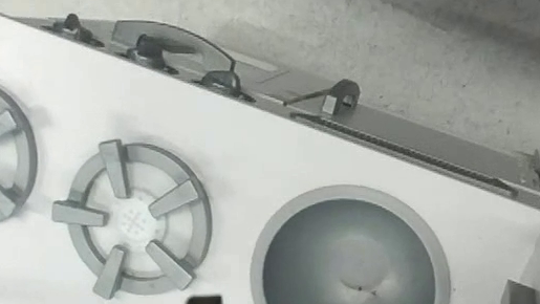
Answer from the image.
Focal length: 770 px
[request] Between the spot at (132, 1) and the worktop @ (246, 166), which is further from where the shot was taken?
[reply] spot at (132, 1)
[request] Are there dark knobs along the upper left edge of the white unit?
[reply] Yes, there are.
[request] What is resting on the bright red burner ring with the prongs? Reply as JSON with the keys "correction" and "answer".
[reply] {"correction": "The burner ring with the prongs is grey, not bright red.", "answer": "Nothing is resting on it."}
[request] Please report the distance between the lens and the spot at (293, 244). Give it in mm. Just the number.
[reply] 648
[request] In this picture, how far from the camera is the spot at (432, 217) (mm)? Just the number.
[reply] 606
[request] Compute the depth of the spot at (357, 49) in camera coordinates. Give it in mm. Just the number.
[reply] 1061
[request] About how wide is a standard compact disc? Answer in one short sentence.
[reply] A standard compact disc is 12 centimetres across.
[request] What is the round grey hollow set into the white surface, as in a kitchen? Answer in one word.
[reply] Sink
